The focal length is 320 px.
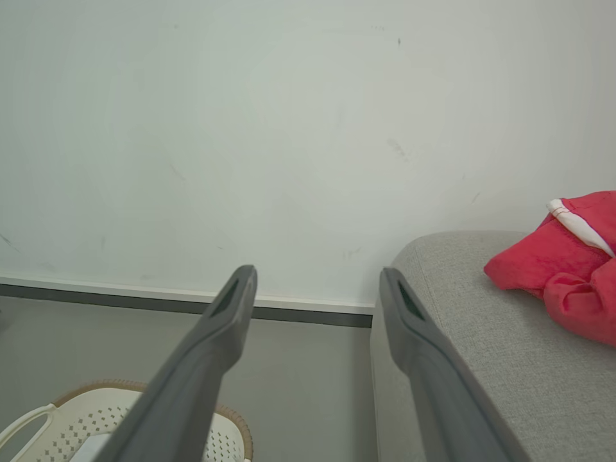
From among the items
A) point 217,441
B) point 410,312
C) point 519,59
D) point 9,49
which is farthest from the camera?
point 9,49

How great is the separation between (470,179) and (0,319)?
1136 mm

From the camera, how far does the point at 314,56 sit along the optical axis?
0.52m

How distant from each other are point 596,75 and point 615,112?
0.07m

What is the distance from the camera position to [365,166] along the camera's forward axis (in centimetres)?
58.4

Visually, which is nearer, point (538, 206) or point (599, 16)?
point (599, 16)

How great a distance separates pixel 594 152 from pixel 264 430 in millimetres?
762

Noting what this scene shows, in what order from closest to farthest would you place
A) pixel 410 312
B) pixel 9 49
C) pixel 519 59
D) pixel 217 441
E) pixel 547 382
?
pixel 410 312 < pixel 547 382 < pixel 217 441 < pixel 519 59 < pixel 9 49

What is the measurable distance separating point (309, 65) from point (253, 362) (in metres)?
0.58

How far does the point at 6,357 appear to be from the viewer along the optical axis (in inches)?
26.00

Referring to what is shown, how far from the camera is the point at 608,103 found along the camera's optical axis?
1.595 ft

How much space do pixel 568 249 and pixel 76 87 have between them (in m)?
0.78

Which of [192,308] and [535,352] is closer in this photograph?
[535,352]

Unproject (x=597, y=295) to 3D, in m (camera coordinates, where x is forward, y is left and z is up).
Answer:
(0.213, -0.214, -0.047)

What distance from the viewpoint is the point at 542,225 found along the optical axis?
302 millimetres

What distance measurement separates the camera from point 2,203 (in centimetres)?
71.6

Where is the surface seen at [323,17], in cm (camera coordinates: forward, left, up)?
(49.5, -2.3, 32.5)

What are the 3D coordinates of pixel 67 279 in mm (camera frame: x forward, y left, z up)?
(794, 612, -124)

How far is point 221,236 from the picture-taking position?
687mm

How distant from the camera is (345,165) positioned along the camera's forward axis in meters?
0.59

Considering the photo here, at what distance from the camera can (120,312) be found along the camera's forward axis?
80.2 cm

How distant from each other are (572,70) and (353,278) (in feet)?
1.73

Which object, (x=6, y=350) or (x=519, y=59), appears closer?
(x=519, y=59)
